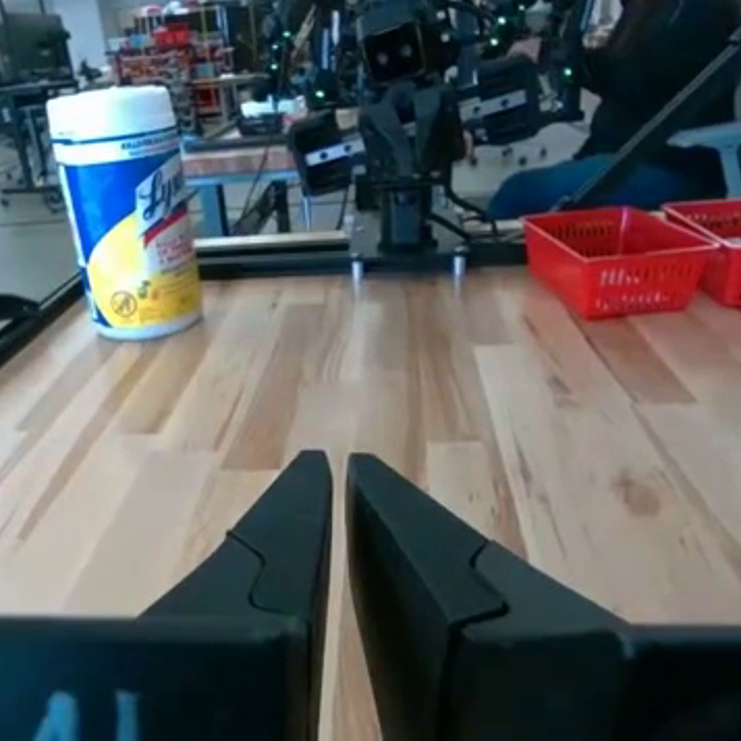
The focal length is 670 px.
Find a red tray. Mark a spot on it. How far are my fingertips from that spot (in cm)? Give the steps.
Where the fingertips would meet: at (347, 492), depth ≈ 11.0 cm
Red tray: at (619, 262), depth ≈ 53.5 cm
Ahead = object depth − fingertip depth = 53.5 − 11.0 = 42.5 cm
Right of the fingertips ≈ 25.8 cm
Down from the fingertips ≈ -10.9 cm
Straight-line distance = √(ahead² + right² + down²) = √(42.5² + 25.8² + (-10.9)²) = 50.9 cm
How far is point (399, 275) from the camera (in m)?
0.72
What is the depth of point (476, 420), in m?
0.44
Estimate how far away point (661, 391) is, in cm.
44.6
